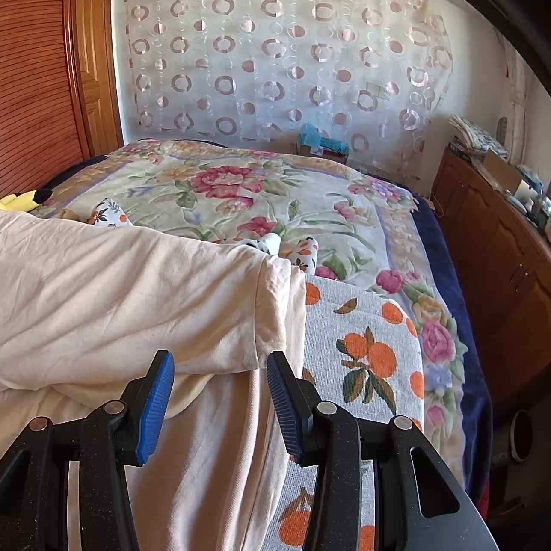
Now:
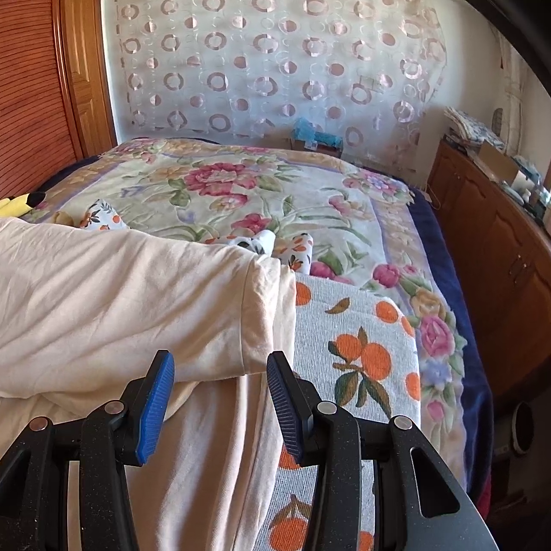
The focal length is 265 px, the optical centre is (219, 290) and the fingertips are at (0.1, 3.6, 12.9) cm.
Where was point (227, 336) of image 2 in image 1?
[242, 331]
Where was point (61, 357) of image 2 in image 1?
[73, 349]
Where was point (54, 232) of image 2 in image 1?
[65, 227]
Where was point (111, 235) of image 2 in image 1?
[123, 231]
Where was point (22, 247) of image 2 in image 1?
[32, 241]
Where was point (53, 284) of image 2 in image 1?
[65, 278]
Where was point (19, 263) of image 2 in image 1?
[29, 257]
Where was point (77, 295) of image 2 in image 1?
[90, 289]
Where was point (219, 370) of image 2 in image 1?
[233, 363]
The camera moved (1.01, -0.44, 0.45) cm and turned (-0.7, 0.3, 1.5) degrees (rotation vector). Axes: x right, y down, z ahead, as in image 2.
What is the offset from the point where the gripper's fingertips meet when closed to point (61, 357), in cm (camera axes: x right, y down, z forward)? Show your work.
Same point in image 1: (73, 349)
Lens distortion: too large to triangulate
Estimated depth ~ 14.9 cm
Right of the camera ~ -10.5 cm
Down from the camera ~ 4.4 cm
Offset = (right, down, depth) - fingertips = (-10.5, 4.4, 14.9) - (0.1, 3.6, 12.9) = (-10.6, 0.8, 2.0) cm
Between the fingers? no
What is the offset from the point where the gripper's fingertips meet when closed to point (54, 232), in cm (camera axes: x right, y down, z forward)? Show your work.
Same point in image 1: (65, 227)
Lens distortion: too large to triangulate
Estimated depth ~ 23.6 cm
Right of the camera ~ -17.5 cm
Down from the camera ~ -6.2 cm
Offset = (right, down, depth) - fingertips = (-17.5, -6.2, 23.6) - (0.1, 3.6, 12.9) = (-17.6, -9.8, 10.7) cm
Between the fingers? no
